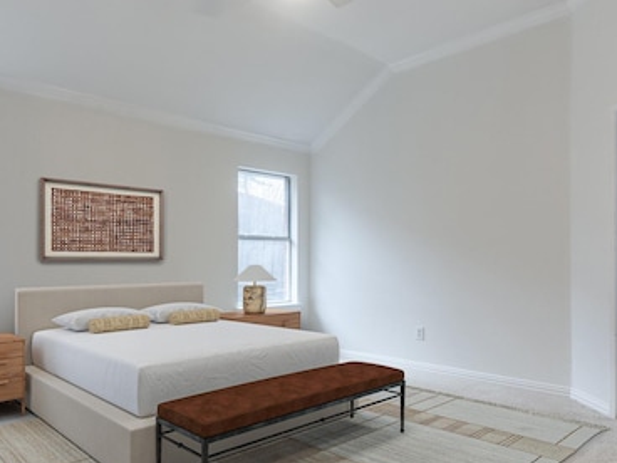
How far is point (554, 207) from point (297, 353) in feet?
8.76

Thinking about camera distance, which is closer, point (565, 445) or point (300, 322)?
point (565, 445)

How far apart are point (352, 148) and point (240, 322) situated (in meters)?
2.69

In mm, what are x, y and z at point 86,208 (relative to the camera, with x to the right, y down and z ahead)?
(-2085, -212, 4485)

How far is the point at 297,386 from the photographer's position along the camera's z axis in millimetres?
2911

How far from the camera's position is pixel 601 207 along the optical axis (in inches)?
163

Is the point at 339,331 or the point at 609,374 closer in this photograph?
the point at 609,374

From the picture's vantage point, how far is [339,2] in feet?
11.6

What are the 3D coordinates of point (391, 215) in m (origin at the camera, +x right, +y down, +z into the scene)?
(0.89, -0.17, 5.67)

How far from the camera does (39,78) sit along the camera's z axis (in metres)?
4.11

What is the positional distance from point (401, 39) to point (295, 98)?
1268 mm

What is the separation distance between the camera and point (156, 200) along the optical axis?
5037 millimetres

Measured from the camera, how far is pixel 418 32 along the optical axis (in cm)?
495

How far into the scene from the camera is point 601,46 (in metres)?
4.17

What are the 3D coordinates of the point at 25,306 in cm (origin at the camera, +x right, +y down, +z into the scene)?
(-235, 62, 390)

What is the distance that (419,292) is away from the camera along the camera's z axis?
5388 millimetres

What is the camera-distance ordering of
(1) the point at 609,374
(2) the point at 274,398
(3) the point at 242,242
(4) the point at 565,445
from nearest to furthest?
(2) the point at 274,398, (4) the point at 565,445, (1) the point at 609,374, (3) the point at 242,242

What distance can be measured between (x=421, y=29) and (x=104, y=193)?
11.0 feet

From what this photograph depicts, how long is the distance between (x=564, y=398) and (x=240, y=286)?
133 inches

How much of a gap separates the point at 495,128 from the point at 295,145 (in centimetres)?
244

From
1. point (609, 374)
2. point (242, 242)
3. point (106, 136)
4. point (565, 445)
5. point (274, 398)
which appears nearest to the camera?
point (274, 398)

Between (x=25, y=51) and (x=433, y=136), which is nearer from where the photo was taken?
(x=25, y=51)

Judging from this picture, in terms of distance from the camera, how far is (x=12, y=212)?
3.99 m
